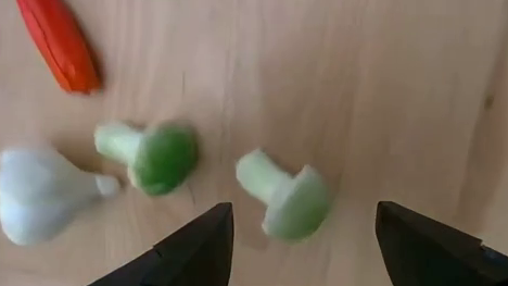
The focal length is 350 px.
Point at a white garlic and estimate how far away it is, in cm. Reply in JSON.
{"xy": [40, 190], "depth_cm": 11.5}
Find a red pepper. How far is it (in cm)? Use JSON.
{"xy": [52, 28], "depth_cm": 11.9}
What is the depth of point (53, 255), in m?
0.15
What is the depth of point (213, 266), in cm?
8.6
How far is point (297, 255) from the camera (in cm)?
14.4
